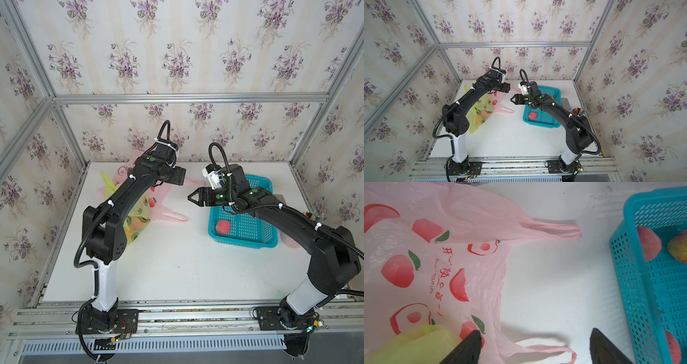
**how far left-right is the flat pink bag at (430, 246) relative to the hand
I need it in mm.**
Just about 206mm to the left.

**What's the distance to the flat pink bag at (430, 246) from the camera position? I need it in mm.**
About 260mm from the camera.

